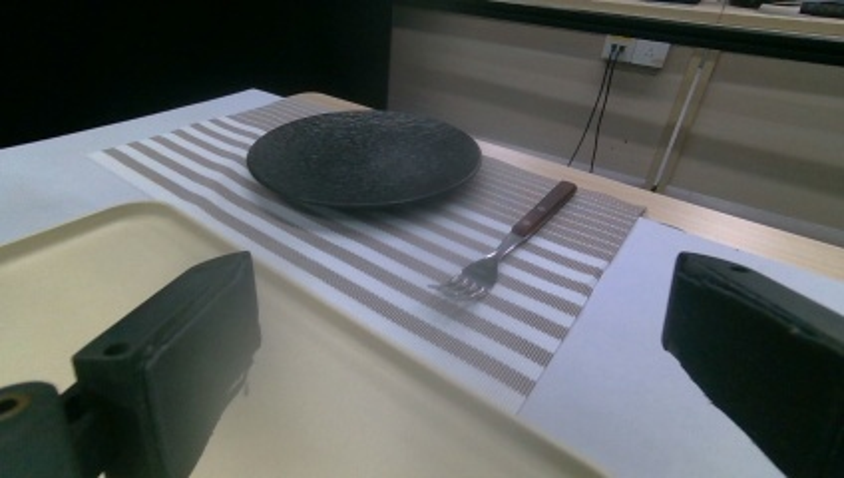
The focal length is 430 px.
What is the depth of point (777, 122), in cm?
114.5
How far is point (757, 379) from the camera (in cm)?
6.8
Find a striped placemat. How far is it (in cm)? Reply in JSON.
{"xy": [399, 247], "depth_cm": 30.5}
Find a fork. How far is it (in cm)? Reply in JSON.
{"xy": [512, 239], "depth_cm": 31.4}
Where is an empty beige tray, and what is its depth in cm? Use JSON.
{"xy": [98, 269], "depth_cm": 27.0}
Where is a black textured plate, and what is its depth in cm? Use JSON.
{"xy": [363, 156], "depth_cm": 41.5}
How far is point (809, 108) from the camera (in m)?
1.097
